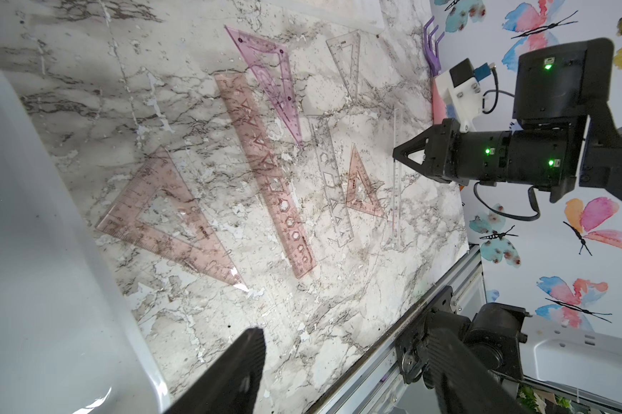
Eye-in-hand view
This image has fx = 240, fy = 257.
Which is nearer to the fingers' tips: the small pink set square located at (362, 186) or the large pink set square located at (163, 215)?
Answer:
the large pink set square
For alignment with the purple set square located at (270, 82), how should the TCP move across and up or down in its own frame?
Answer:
left: 8.2 cm and up: 8.1 cm
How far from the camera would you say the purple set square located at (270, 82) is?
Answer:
26.4 cm
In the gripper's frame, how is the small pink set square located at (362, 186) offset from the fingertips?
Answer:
right: 2.4 cm, down: 5.0 cm and forward: 26.4 cm
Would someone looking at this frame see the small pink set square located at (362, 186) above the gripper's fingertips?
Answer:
yes
